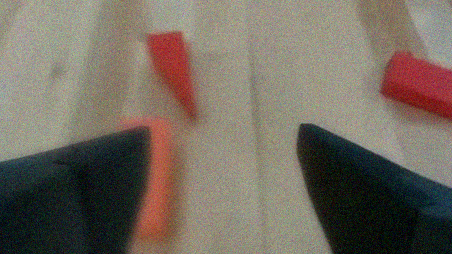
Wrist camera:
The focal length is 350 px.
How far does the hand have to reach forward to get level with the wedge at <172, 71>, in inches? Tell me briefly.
Roughly 5 inches ahead of the tips.
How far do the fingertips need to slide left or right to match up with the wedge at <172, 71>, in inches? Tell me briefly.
Estimate: 1 inch left.
